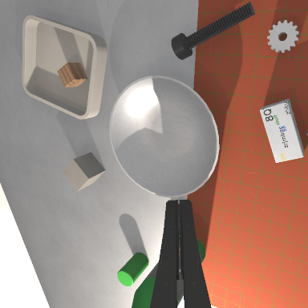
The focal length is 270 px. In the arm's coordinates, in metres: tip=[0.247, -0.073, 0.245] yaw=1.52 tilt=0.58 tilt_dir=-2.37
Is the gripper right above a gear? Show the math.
Gear: at (280, 30)
Going straight down, the gripper lands at: (260, 118)
Error right in the image ≈ 0.015 m
Error up in the image ≈ 0.101 m
Image right, in the arm's axes = (cos(yaw), sin(yaw)) = (cos(1.52), sin(1.52)) = (0.051, 0.999)
Image up, in the arm's axes = (-sin(yaw), cos(yaw)) = (-0.999, 0.051)
Move = error right * image right + error up * image up = 0.015 * (0.051, 0.999) + 0.101 * (-0.999, 0.051) = (-0.100, 0.020) m
Target = tip + move = (0.247, -0.073) + (-0.100, 0.020) = (0.147, -0.053) m
Distance to move = sqrt((-0.100)^2 + 0.020^2) = 0.102 m
Lined up (within 0.02 m)? 0.102 >= 0.02, so no
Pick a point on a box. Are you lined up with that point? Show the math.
Box: at (282, 131)
Going straight down, the gripper lands at: (260, 118)
Error right in the image ≈ 0.030 m
Error up in the image ≈ -0.010 m
Image right, in the arm's axes = (cos(yaw), sin(yaw)) = (cos(1.52), sin(1.52)) = (0.051, 0.999)
Image up, in the arm's axes = (-sin(yaw), cos(yaw)) = (-0.999, 0.051)
Move = error right * image right + error up * image up = 0.030 * (0.051, 0.999) + (-0.010) * (-0.999, 0.051) = (0.012, 0.029) m
Target = tip + move = (0.247, -0.073) + (0.012, 0.029) = (0.259, -0.044) m
Distance to move = sqrt(0.012^2 + 0.029^2) = 0.031 m
Lined up (within 0.02 m)? 0.031 >= 0.02, so no
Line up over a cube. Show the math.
Cube: at (83, 171)
Going straight down, the gripper lands at: (260, 118)
Error right in the image ≈ -0.280 m
Error up in the image ≈ -0.102 m
Image right, in the arm's axes = (cos(yaw), sin(yaw)) = (cos(1.52), sin(1.52)) = (0.051, 0.999)
Image up, in the arm's axes = (-sin(yaw), cos(yaw)) = (-0.999, 0.051)
Move = error right * image right + error up * image up = -0.280 * (0.051, 0.999) + (-0.102) * (-0.999, 0.051) = (0.088, -0.285) m
Target = tip + move = (0.247, -0.073) + (0.088, -0.285) = (0.335, -0.358) m
Distance to move = sqrt(0.088^2 + (-0.285)^2) = 0.298 m
Lined up to begin with (within 0.02 m)? 0.298 >= 0.02, so no
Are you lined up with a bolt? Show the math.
Bolt: at (229, 20)
Going straight down, the gripper lands at: (260, 118)
Error right in the image ≈ -0.041 m
Error up in the image ≈ 0.115 m
Image right, in the arm's axes = (cos(yaw), sin(yaw)) = (cos(1.52), sin(1.52)) = (0.051, 0.999)
Image up, in the arm's axes = (-sin(yaw), cos(yaw)) = (-0.999, 0.051)
Move = error right * image right + error up * image up = -0.041 * (0.051, 0.999) + 0.115 * (-0.999, 0.051) = (-0.117, -0.035) m
Target = tip + move = (0.247, -0.073) + (-0.117, -0.035) = (0.130, -0.108) m
Distance to move = sqrt((-0.117)^2 + (-0.035)^2) = 0.122 m
Lined up (within 0.02 m)? 0.122 >= 0.02, so no
